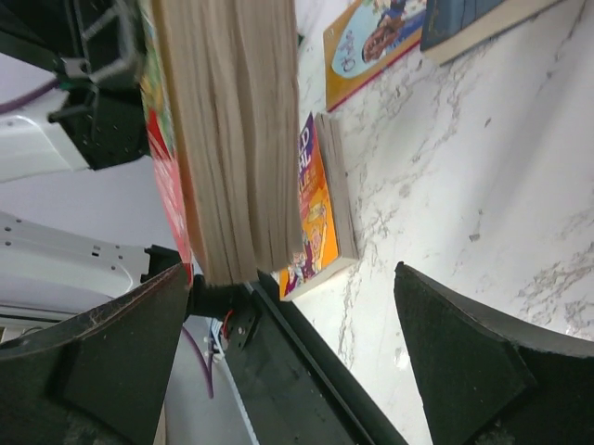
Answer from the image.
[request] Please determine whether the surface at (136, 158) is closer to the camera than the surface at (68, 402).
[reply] Nope.
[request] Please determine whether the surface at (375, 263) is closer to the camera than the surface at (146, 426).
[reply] Nope.
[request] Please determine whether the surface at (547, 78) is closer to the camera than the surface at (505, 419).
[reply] Nope.
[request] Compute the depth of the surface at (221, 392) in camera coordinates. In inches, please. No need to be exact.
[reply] 21
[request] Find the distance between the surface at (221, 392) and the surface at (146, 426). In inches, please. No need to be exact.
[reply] 18
